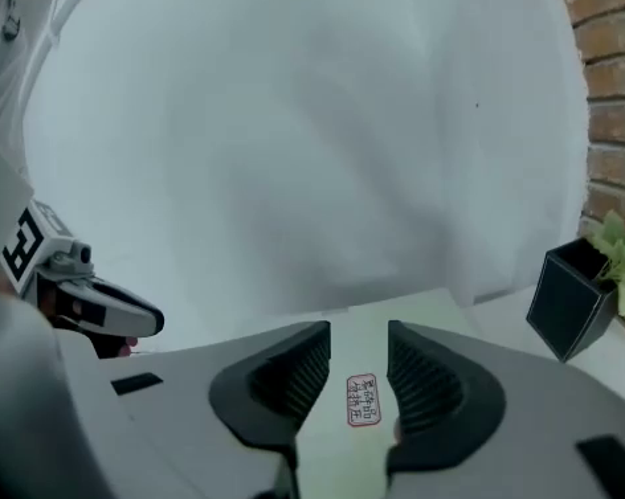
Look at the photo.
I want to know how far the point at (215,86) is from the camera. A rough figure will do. Somewhere near 0.35 m.
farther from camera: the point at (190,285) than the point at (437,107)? Yes.
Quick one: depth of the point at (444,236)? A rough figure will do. About 0.38 m.
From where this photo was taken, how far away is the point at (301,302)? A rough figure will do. The point at (301,302) sits about 0.57 m away.
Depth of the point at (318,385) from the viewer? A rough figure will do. Its depth is about 0.10 m.
